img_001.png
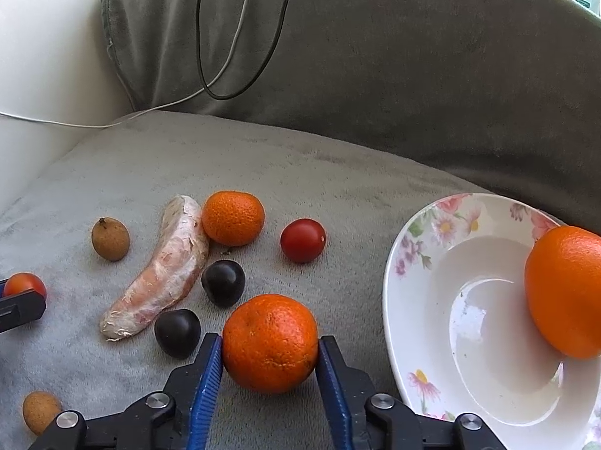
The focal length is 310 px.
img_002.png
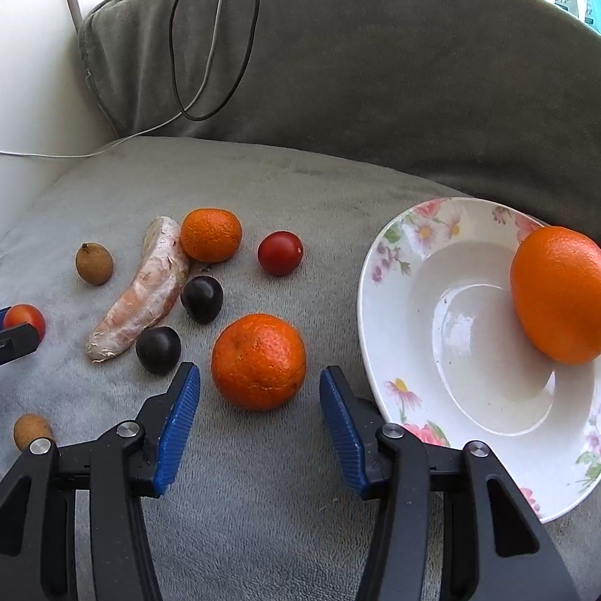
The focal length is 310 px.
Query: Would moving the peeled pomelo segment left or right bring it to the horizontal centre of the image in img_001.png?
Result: right
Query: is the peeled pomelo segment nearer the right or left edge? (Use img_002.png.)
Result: left
